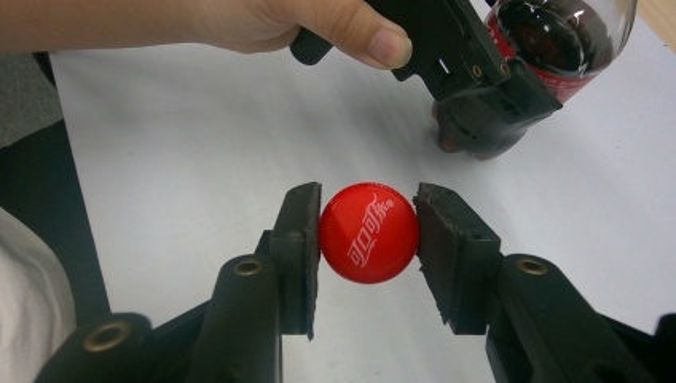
Question: Please compare the surface at (x=362, y=308) and the surface at (x=290, y=130) and say which is nearer to the camera.
Answer: Closer: the surface at (x=362, y=308)

Question: How far off is the surface at (x=66, y=51) from whoever took this picture?
Answer: I'd estimate 28.2 centimetres.

Question: Does the surface at (x=496, y=193) lie beyond 60 centimetres of the camera?
Answer: No.

Question: distance from camera to the surface at (x=163, y=168)?
Answer: Its depth is about 25.1 centimetres.

Question: Please report the distance between the lens and the surface at (x=587, y=286).
Answer: Depth: 23.2 centimetres.

Question: depth from camera for the surface at (x=597, y=174)
Answer: It's 25.9 centimetres away.

